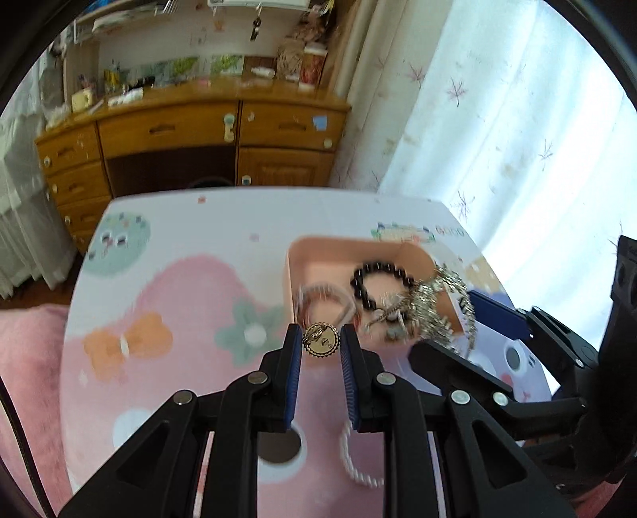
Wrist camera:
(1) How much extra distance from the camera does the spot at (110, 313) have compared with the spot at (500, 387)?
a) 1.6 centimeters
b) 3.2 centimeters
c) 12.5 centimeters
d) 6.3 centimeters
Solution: c
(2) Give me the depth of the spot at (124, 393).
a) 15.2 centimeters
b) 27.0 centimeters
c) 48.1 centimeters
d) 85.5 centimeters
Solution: a
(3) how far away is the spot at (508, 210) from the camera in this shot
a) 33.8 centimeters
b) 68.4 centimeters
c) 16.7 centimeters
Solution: a
